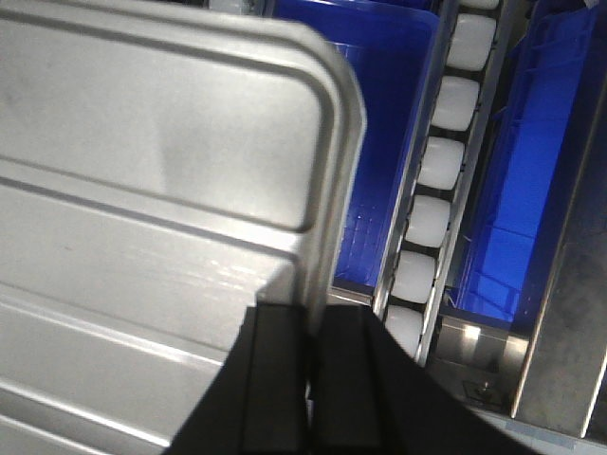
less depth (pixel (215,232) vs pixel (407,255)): Pixel (215,232)
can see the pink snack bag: No
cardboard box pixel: Not in view
